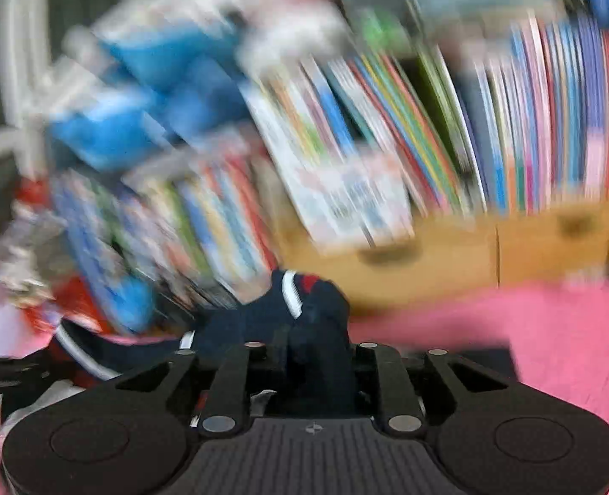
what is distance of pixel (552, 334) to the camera The depth is 22 cm.
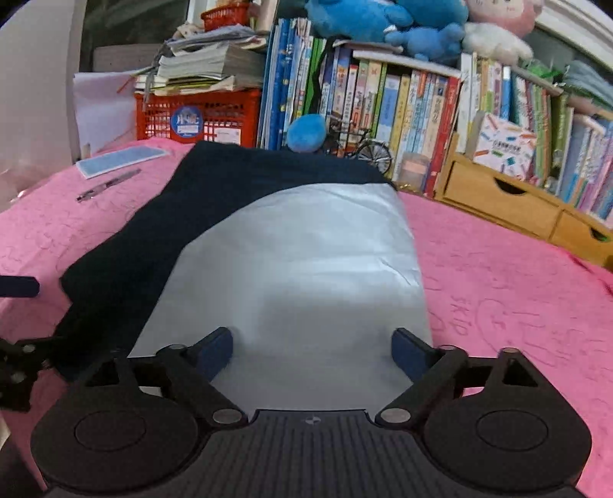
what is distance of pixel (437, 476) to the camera The depth is 4 cm.
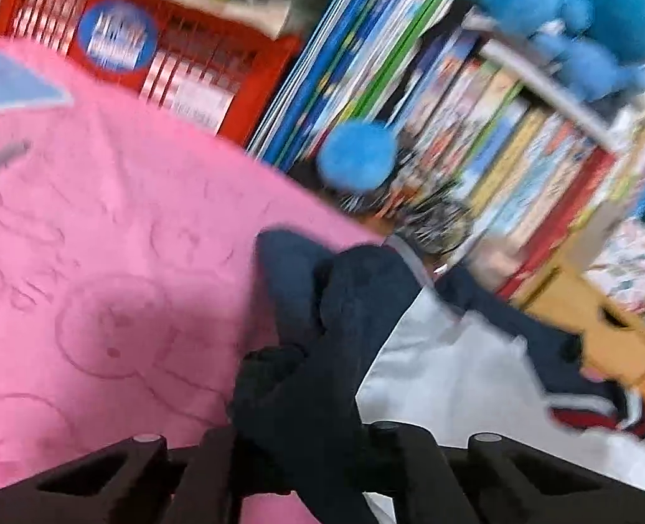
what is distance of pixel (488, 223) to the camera The depth is 52 cm.
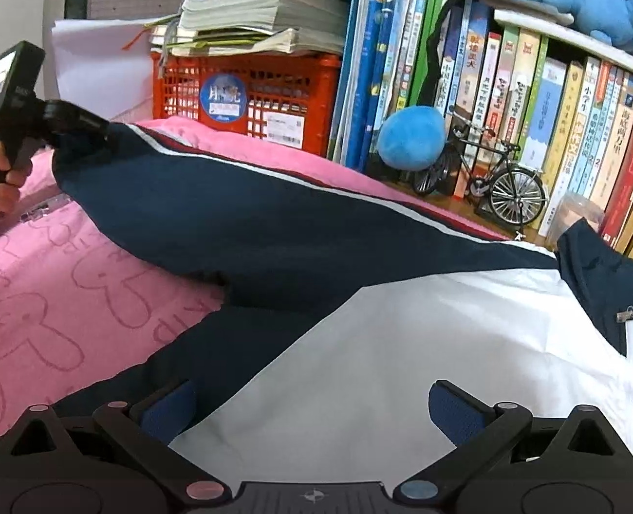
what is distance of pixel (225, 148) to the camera The depth is 43 cm.
